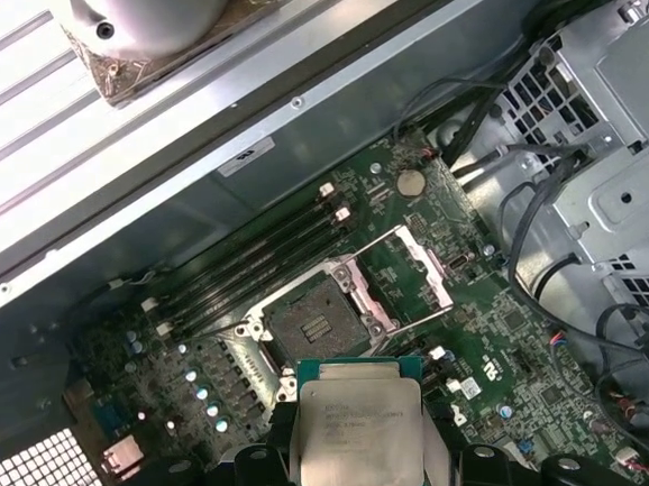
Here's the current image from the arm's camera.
Question: Checking: how far is the table strips at 46,110 from my camera right now?
Answer: 36.6 cm

Question: From where the camera stands, is the green board at 506,346 or the spot at pixel 354,400 closer?
Answer: The spot at pixel 354,400

Question: The table strips at 46,110 from the green board at 506,346, distance?
Answer: 40.3 cm

